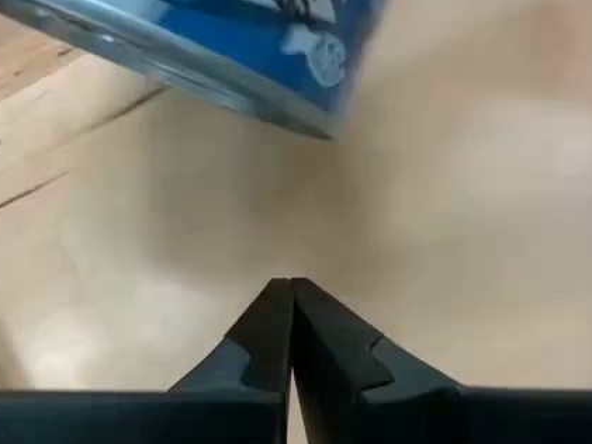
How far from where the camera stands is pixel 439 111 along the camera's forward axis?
0.13m

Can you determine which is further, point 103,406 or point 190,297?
point 190,297

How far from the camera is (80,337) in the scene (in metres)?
0.14

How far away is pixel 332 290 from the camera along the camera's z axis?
135 mm

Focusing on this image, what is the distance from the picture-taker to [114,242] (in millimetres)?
136

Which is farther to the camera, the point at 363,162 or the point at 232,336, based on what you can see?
the point at 363,162

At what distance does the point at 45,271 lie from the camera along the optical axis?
0.14m

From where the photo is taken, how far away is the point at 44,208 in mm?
134

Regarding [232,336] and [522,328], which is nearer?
[232,336]

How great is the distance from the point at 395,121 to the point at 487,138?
2.5cm

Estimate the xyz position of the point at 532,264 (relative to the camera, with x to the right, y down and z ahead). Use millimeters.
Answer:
(65, 12, 132)

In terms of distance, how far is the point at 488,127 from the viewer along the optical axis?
0.415ft

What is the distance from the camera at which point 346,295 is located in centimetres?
13.5

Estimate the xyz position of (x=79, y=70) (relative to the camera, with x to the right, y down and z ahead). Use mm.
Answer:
(-63, -44, 127)

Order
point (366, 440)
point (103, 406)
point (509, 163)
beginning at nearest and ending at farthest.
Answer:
1. point (103, 406)
2. point (366, 440)
3. point (509, 163)

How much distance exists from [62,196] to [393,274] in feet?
0.34

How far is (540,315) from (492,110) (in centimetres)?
5.9

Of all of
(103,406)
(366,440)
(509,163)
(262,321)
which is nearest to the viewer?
(103,406)

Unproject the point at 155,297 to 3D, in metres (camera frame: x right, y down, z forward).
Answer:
(-0.044, 0.023, 0.138)

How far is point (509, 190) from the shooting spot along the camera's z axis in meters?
0.13

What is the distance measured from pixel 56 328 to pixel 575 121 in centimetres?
16.3

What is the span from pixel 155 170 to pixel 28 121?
0.04m

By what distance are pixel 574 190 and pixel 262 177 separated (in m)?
0.08
